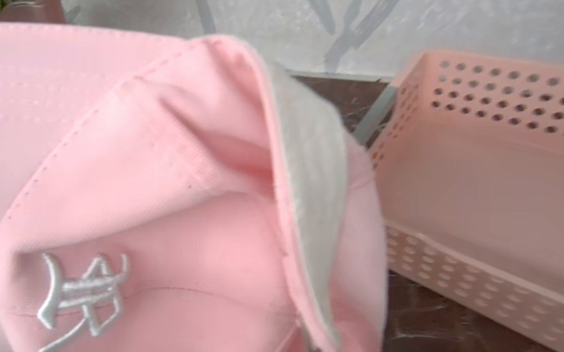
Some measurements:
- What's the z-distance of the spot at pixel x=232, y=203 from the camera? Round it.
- 5 in
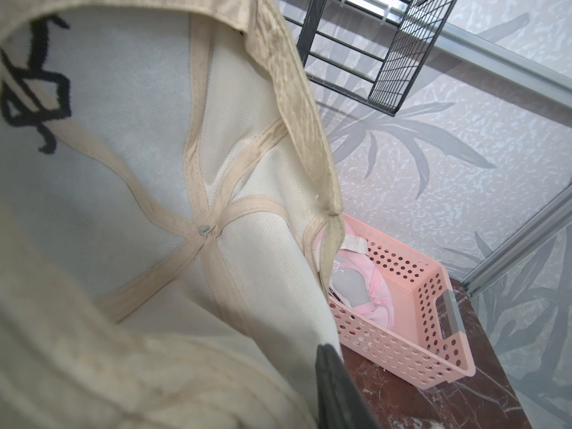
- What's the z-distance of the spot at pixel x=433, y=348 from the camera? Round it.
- 15 in
